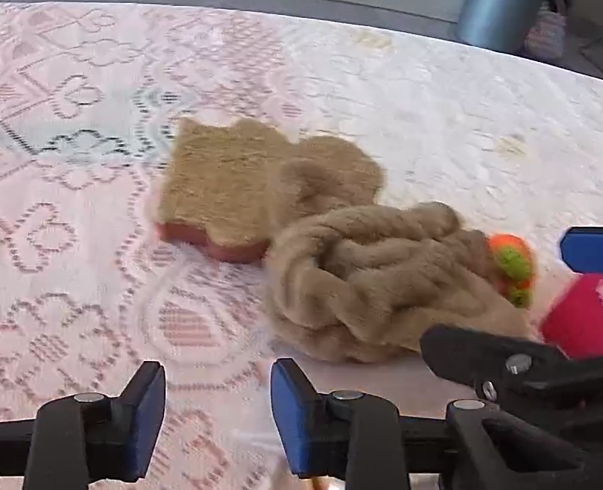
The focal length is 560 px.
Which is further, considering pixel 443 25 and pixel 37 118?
pixel 443 25

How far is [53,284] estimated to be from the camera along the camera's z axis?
25.9 cm

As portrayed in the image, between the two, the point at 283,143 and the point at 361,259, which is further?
the point at 283,143

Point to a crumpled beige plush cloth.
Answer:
[373, 288]

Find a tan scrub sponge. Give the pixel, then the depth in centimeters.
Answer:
[238, 183], 28.2 centimeters

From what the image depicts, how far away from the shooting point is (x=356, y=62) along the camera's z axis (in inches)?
19.67

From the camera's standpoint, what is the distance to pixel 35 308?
0.25 meters

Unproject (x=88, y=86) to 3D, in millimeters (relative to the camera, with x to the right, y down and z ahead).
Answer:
(-155, -119, 379)

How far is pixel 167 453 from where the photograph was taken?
8.59 inches

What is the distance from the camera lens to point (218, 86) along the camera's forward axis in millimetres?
411

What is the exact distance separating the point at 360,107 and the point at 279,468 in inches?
11.97

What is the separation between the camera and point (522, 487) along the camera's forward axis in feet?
0.23

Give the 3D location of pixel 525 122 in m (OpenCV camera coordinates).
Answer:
(0.221, -0.117, 0.504)

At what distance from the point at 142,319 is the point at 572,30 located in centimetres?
249.4

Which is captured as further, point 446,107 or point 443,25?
point 443,25

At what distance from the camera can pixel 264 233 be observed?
0.904 feet

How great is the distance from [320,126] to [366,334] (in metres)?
0.23

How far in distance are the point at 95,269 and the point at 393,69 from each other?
356 mm

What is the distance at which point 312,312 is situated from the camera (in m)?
0.21
